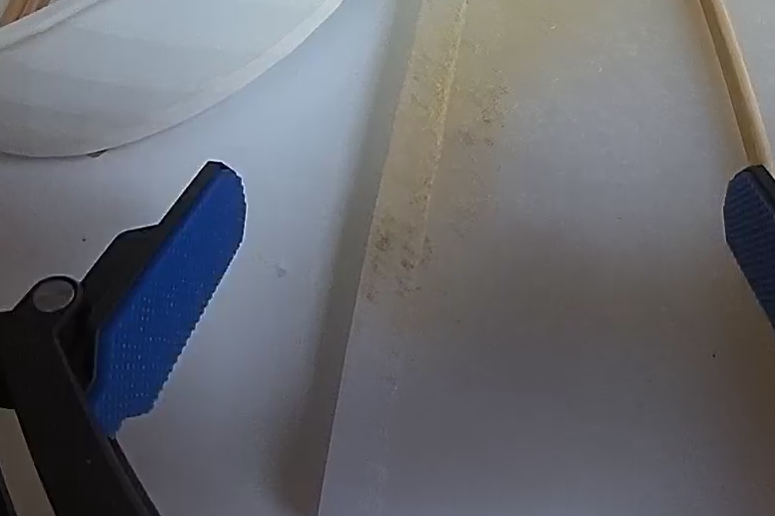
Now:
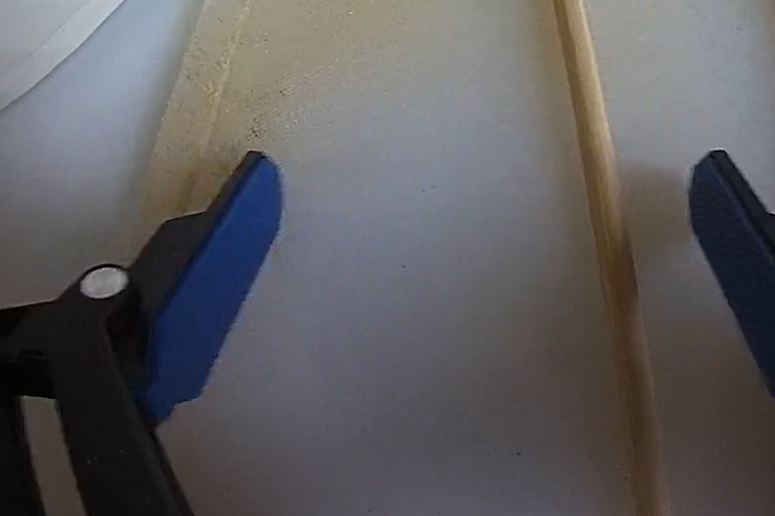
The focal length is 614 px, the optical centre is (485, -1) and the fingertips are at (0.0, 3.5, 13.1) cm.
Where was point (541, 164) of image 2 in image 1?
[706, 152]
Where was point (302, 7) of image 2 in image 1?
[509, 22]
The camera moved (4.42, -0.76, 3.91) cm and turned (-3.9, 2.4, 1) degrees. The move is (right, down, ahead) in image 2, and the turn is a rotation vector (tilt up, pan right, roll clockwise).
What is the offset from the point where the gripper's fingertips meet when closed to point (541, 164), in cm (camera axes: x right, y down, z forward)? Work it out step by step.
In image 1: (706, 152)
Lens distortion: too large to triangulate
Depth by eye ≈ 12.3 cm
Right of the camera = (x − centre x) × depth ÷ focal length = (541 − 485) × 12.3 ÷ 614 = 1.1 cm
Down from the camera = (y − centre y) × depth ÷ focal length = (164 − (-1)) × 12.3 ÷ 614 = 3.3 cm
From the fingertips = (right, down, depth) − fingertips = (1.1, 3.3, 12.3) − (0.0, 3.5, 13.1) = (1.1, -0.2, -0.8) cm
Between the fingers? yes
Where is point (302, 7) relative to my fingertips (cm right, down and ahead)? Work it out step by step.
In image 1: (509, 22)
Lens distortion: small
Without the rotation = (509, 22) rotated by (3.9, -2.4, -1) degrees = (483, -20)
Parallax in x = 483 − 302 = 181 px
Pixels from centre = 483 − 485 = -2 px
Depth = (focal length × move right − pixels from centre × move ahead) ÷ parallax = (614 × 4.42 − (-2) × 3.91) ÷ 181 = (2713.88 − (-7.82)) ÷ 181 = 2721.7 ÷ 181 = 15.0 cm
Right of the camera = (x − centre x) × depth ÷ focal length = (302 − 485) × 15.0 ÷ 614 = -4.5 cm
Down from the camera = (y − centre y) × depth ÷ focal length = (7 − (-1)) × 15.0 ÷ 614 = 0.2 cm
From the fingertips = (right, down, depth) − fingertips = (-4.5, 0.2, 15.0) − (0.0, 3.5, 13.1) = (-4.5, -3.3, 1.9) cm
Between the fingers? no
